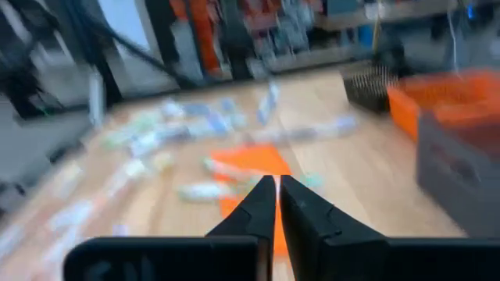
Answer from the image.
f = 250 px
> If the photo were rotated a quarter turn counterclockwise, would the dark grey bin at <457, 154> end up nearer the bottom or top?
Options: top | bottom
top
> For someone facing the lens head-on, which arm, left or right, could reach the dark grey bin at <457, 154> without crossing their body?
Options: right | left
left
